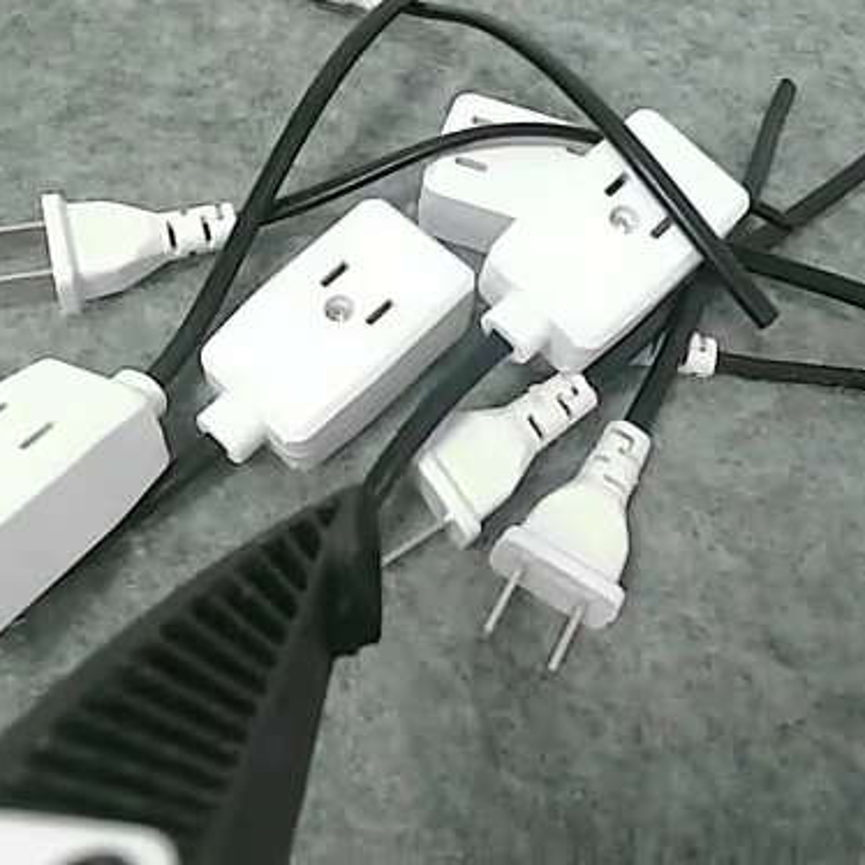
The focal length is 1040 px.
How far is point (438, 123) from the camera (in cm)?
26.2
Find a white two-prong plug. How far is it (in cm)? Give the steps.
Location: (100, 246)
Edges: (96, 298), (102, 202)
Size in pixels = √((102 - 96)² + (298 - 202)²) = 96 px
True size ≈ 2.0 cm
Depth = focal length × true size / size in pixels = 1040 × 2.0 / 96 = 21.7 cm
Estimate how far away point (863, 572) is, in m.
0.21
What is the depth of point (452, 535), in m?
0.20
